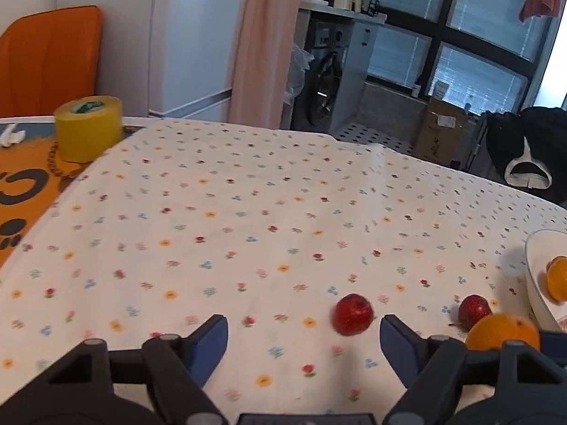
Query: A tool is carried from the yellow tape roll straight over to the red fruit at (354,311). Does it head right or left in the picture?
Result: Right
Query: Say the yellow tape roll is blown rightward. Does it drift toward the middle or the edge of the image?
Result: The middle
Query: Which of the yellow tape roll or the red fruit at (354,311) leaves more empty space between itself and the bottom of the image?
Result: The yellow tape roll
